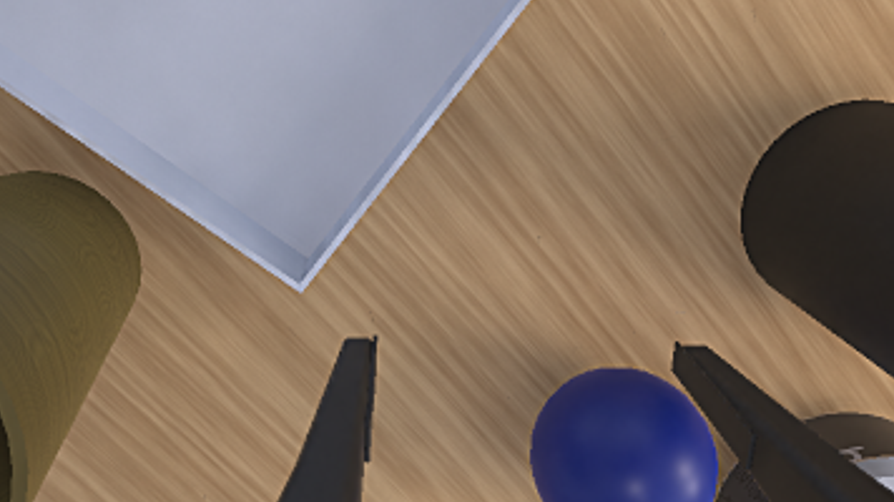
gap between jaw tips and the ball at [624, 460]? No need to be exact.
Approximately 0.06 m.
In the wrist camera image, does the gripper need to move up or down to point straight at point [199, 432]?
Down.
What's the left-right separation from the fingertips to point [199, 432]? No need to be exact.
0.10 m to the left.
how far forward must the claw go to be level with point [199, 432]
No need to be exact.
Approximately 0.08 m.
